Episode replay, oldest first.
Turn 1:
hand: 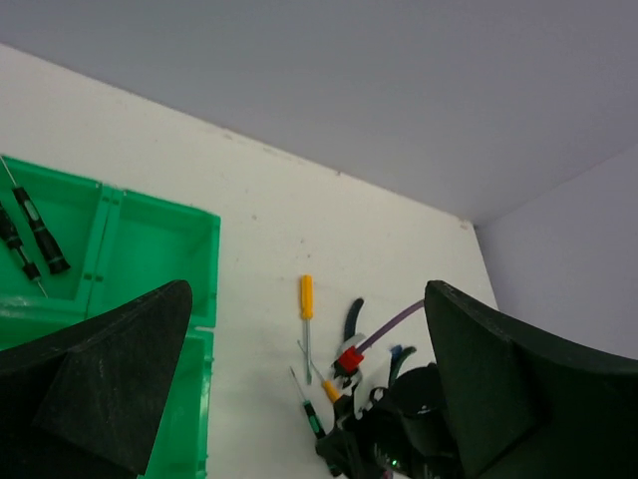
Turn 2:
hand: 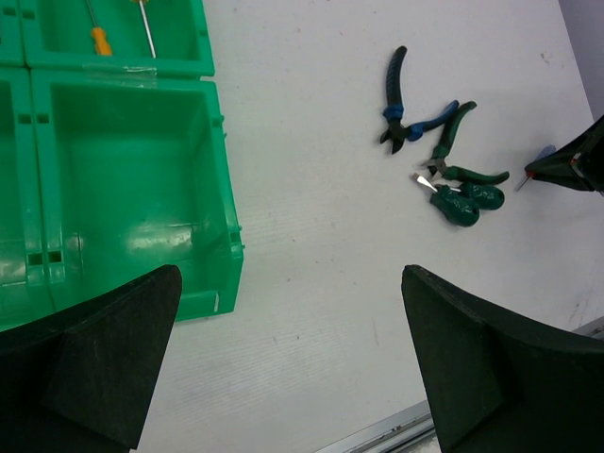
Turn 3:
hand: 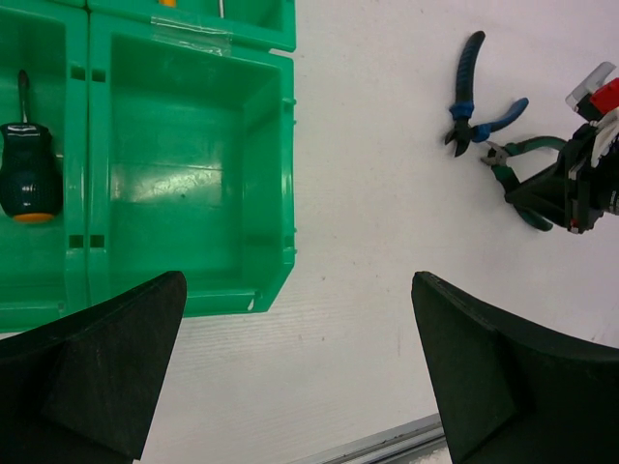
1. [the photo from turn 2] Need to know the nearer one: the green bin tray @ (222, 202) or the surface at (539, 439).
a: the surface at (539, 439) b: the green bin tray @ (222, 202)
a
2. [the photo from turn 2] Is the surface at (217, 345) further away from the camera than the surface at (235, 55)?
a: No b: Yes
a
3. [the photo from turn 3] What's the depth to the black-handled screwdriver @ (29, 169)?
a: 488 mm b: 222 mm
b
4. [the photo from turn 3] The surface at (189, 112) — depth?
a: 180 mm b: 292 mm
b
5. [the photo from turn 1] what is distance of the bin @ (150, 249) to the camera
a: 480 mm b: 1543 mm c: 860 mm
a
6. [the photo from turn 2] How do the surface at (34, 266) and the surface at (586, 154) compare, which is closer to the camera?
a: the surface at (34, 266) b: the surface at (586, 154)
a
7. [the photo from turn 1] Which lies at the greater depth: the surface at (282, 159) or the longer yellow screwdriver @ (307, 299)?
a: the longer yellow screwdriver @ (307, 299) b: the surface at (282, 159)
b
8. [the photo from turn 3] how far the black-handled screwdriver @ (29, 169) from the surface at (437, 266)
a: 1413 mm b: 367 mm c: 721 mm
b
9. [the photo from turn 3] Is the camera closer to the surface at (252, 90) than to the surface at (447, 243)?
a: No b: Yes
b
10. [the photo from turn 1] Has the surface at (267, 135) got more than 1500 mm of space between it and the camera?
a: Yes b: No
b
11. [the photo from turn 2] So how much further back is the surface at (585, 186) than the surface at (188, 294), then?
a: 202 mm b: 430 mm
a
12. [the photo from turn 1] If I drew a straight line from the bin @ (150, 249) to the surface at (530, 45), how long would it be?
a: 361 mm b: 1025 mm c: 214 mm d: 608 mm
d
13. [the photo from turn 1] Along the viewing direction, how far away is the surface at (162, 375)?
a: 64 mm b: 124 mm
b
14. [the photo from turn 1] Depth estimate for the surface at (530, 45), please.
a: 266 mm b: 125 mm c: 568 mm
c
